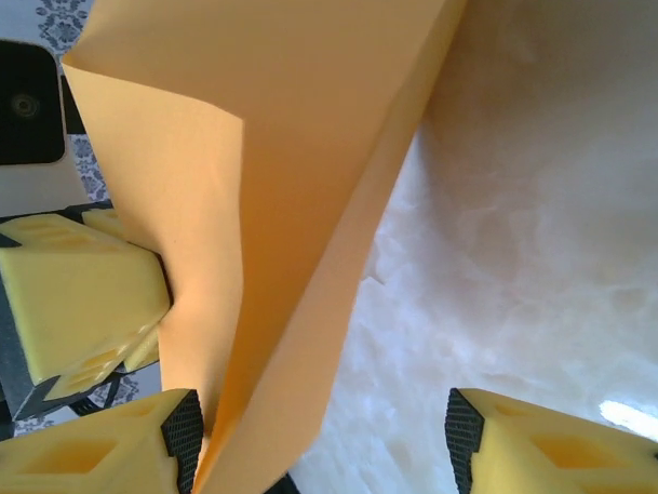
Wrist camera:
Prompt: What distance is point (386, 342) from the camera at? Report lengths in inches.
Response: About 9.7 in.

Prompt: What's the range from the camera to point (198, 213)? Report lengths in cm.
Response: About 9.3 cm.

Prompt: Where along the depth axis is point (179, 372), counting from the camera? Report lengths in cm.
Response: About 11.0 cm.

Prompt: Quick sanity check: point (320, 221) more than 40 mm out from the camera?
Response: Yes.

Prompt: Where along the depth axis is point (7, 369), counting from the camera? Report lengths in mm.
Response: About 110 mm.

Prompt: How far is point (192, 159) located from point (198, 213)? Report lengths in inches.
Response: About 0.5 in.

